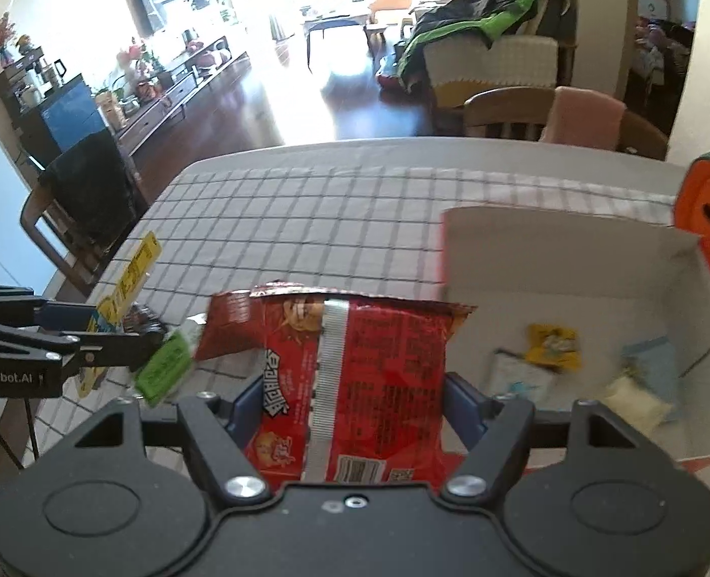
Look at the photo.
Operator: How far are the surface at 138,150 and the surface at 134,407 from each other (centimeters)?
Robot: ~306.3 cm
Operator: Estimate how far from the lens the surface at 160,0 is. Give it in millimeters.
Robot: ~2355 mm
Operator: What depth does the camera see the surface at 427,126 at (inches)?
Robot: ~81.5 in
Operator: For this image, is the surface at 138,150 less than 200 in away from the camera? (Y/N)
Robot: Y
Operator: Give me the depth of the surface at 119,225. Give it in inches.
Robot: ~42.2 in
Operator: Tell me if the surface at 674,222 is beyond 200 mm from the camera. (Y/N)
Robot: Y
